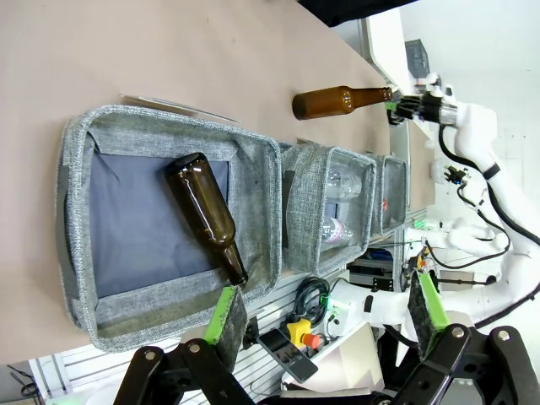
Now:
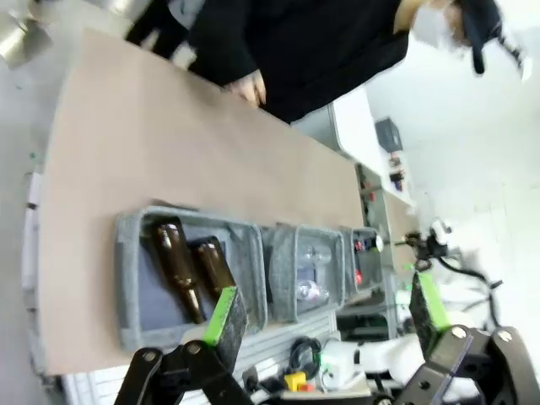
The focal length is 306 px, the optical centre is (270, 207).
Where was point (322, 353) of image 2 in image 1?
[330, 296]
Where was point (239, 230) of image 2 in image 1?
[250, 147]
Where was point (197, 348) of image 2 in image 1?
on the gripper
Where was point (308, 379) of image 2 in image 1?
[312, 327]
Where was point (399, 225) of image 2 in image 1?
[418, 158]
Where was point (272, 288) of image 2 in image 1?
[289, 228]
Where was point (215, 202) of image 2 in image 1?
[219, 106]
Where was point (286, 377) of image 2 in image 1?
[289, 326]
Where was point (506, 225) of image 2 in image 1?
[521, 179]
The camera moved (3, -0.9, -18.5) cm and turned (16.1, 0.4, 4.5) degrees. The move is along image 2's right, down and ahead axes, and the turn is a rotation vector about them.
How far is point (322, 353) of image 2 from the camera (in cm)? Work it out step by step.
Match in image 1: (330, 296)
Lens distortion: too large to triangulate
Depth by eye ≈ 105.3 cm
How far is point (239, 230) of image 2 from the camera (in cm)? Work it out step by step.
Match in image 1: (250, 147)
Lens distortion: small
With the camera's turn undone = (250, 147) rotated by (-16.1, -0.4, -4.5) degrees = (247, 236)
Parallax in x = 247 − 239 = 8 px, too small to triangulate
Depth by eye ≈ 62.2 cm
